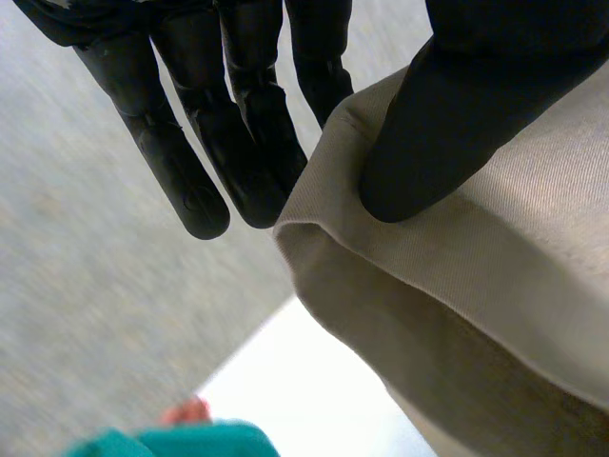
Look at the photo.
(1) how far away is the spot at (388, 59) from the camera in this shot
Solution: approx. 79.2cm
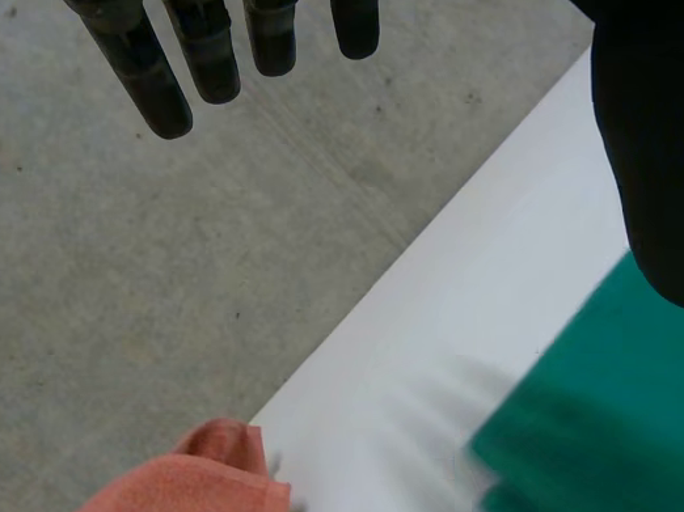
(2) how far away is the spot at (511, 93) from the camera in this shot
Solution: approx. 70.9cm
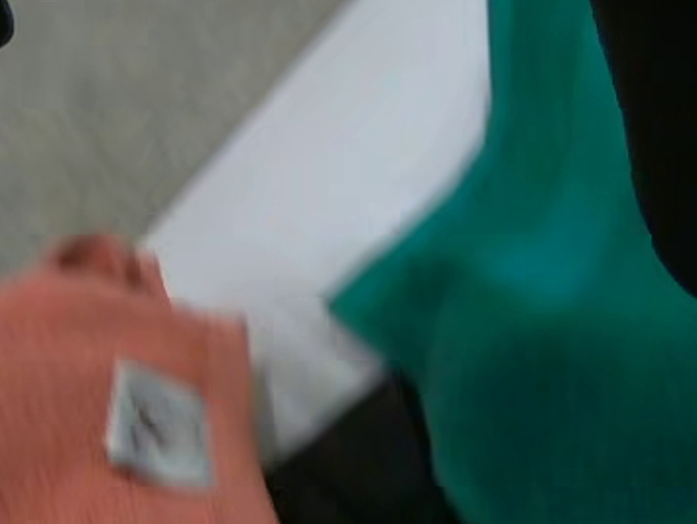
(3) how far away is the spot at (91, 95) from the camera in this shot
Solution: approx. 52.1cm
